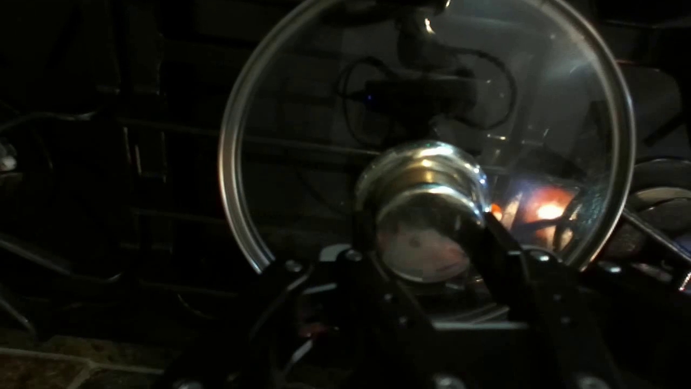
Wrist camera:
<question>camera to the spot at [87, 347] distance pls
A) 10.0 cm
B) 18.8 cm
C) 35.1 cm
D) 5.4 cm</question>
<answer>C)</answer>
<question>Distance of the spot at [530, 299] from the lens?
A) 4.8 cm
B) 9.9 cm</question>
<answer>B)</answer>
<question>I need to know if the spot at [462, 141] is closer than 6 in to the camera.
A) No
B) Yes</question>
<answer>A)</answer>
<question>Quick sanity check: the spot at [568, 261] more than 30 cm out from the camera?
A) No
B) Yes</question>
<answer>A)</answer>
